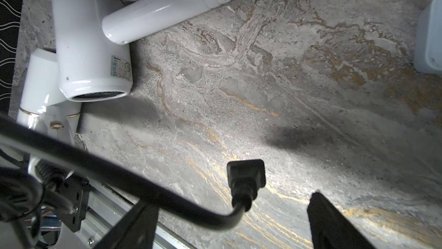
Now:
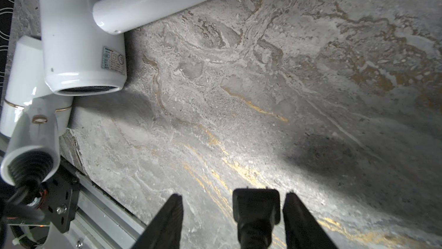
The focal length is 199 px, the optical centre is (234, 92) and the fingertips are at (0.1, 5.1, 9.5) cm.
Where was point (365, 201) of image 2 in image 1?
[346, 181]
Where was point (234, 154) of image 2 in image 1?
[233, 147]
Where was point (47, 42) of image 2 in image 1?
[62, 53]
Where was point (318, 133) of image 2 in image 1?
[304, 125]
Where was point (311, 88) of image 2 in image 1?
[297, 86]
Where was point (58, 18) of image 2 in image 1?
[72, 32]
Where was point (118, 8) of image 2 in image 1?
[124, 21]
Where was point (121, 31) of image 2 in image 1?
[128, 41]
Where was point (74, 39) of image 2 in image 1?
[86, 50]
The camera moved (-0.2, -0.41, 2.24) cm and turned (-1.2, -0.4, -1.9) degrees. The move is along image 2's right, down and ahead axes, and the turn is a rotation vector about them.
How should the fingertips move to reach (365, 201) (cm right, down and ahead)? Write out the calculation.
Same point in image 1: (346, 181)
Lens distortion: small
With the camera's turn undone = (346, 181) rotated by (1.2, 0.4, 1.9) degrees = (344, 180)
Parallax in x = 344 - 365 = -21 px
Pixels from centre = 344 - 234 = 110 px
Depth = (focal length * move right - pixels from centre * move ahead) / parallax = (199 * (-0.2) - 110 * 2.24) / (-21) = (-39.8 - 246.4) / (-21) = -286.2 / (-21) = 13.6 cm
Right of the camera ~ 9.0 cm
Down from the camera ~ 7.0 cm
Offset = (right, down, depth) - fingertips = (9.0, 7.0, 13.6) - (0.1, 5.1, 9.5) = (8.9, 1.9, 4.1) cm
Between the fingers? no
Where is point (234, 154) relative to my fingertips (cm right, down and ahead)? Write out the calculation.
Same point in image 1: (233, 147)
Lens distortion: small, but non-square pixels can throw off triangulation
Depth ~ 17.8 cm
Right of the camera ~ 0.0 cm
Down from the camera ~ 5.2 cm
Offset = (right, down, depth) - fingertips = (0.0, 5.2, 17.8) - (0.1, 5.1, 9.5) = (-0.1, 0.1, 8.3) cm
Between the fingers? no
